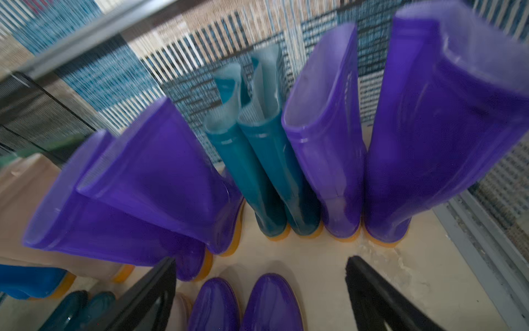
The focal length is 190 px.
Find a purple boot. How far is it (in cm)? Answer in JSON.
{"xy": [215, 314], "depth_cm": 29.5}
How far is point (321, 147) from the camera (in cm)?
15.0
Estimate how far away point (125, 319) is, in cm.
6.2
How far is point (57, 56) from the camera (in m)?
0.391
